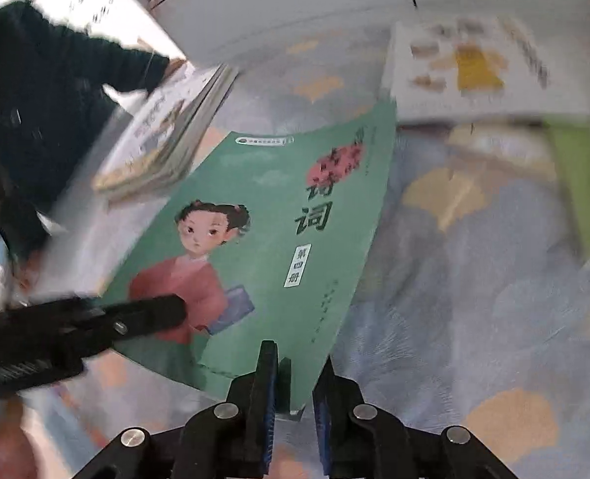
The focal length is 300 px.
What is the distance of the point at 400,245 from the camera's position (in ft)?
0.608

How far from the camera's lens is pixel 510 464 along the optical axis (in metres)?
0.101

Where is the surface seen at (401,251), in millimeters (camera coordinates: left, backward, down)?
(-67, -183, 7)

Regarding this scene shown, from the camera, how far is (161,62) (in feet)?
1.820

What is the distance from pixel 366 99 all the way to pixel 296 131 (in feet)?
0.236

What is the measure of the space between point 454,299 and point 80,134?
799 millimetres

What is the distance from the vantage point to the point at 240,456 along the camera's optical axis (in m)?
0.061

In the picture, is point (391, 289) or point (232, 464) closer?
point (232, 464)

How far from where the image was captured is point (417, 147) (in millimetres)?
201

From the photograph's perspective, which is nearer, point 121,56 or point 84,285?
point 84,285

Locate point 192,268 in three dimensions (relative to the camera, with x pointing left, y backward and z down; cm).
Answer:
(6.3, -17.8, 1.7)

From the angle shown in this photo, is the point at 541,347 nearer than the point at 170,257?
Yes

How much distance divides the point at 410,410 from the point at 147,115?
0.484 m

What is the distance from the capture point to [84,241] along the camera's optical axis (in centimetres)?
38.3

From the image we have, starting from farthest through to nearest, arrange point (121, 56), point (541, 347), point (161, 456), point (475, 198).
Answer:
point (121, 56), point (475, 198), point (541, 347), point (161, 456)

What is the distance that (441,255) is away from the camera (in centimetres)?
17.1

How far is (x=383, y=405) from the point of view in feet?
0.503

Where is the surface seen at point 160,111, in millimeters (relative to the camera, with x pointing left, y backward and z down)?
(192, -381, -188)

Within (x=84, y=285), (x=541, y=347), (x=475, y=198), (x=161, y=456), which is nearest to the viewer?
(x=161, y=456)

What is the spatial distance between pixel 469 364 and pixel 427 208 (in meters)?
0.100

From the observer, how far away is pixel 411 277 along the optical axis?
17.5 cm

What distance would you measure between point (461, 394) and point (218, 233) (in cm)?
17.7

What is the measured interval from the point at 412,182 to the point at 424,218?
0.028 m
